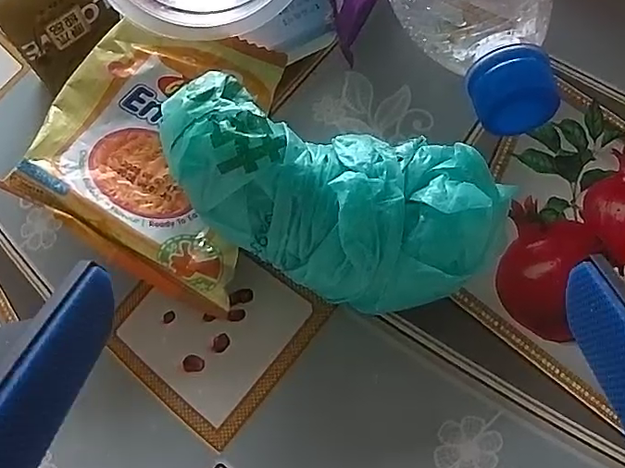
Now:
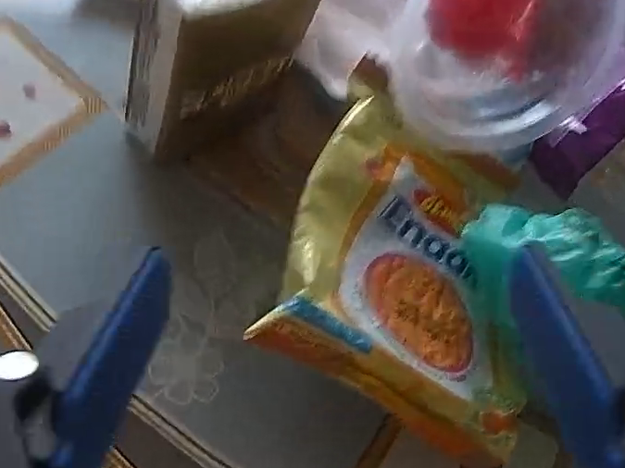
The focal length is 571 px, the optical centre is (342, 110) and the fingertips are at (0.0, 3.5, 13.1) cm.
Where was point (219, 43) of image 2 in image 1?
[23, 11]
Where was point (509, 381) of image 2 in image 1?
[213, 229]
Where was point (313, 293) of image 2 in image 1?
[36, 155]
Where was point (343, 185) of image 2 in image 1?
[91, 84]
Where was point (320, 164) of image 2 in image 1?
[76, 72]
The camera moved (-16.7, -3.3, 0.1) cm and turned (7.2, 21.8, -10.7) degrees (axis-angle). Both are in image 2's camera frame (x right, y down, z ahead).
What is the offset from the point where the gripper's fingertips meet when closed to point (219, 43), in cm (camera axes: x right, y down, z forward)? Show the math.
Match in image 1: (23, 11)
Lens distortion: too large to triangulate
Estimated depth ≈ 15.4 cm
Right of the camera = (x - centre x) · depth / focal length = (219 - 342) · 15.4 / 571 = -3.3 cm
Down from the camera = (y - centre y) · depth / focal length = (43 - 110) · 15.4 / 571 = -1.8 cm
Offset = (right, down, depth) - fingertips = (-3.3, -1.8, 15.4) - (0.0, 3.5, 13.1) = (-3.3, -5.3, 2.3) cm
Between the fingers? no
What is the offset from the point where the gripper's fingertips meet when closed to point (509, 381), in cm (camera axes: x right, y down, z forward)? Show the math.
Match in image 1: (213, 229)
Lens distortion: large, but it mostly cancels out here
Without the rotation = (213, 229) rotated by (-7.2, -21.8, 10.7) degrees = (-95, 282)
Shift in x = -95 - 509 = -604 px
Pixels from centre = -95 - 342 = -437 px
Depth = (focal length · move right - pixels from centre · move ahead) / shift = (571 · (-16.7) - (-437) · 0.1) / (-604) = (-9535.7 - (-43.7)) / (-604) = -9492 / (-604) = 15.7 cm
Right of the camera ≈ 5.2 cm
Down from the camera ≈ 8.4 cm
Offset = (right, down, depth) - fingertips = (5.2, 8.4, 15.7) - (0.0, 3.5, 13.1) = (5.2, 4.9, 2.6) cm
Between the fingers? no
